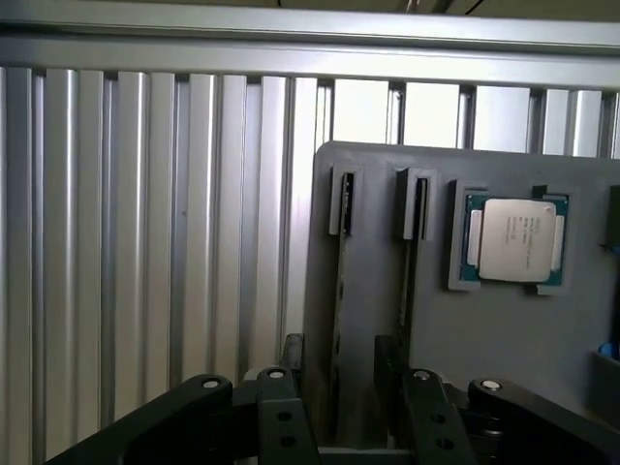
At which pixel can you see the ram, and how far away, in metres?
[337,290], 0.192 metres

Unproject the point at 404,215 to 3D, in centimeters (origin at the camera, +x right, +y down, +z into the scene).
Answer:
(4.7, -1.1, 18.8)

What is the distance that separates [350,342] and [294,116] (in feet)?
0.426

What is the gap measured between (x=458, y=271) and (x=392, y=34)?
0.134 m

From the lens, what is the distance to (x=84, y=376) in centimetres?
21.9

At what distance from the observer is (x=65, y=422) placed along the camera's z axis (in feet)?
0.723

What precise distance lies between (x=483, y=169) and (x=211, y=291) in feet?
0.546

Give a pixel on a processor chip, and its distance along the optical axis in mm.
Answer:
(513,240), 195 mm

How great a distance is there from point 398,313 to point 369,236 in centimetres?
4.5

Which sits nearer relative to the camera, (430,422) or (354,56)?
(430,422)

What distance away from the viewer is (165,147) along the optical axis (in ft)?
0.704

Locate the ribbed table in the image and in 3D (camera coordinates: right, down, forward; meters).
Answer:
(145, 213), at (-0.093, -0.013, 0.217)

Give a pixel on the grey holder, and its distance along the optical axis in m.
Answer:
(484,339), 0.211 m

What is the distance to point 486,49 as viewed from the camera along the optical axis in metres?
0.213

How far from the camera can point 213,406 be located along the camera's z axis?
95 mm

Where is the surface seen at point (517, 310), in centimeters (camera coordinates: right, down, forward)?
(11.6, 4.1, 21.0)

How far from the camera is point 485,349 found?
0.211 meters

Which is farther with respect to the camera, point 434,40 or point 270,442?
point 434,40

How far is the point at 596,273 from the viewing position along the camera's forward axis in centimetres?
20.9

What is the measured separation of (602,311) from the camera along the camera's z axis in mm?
210
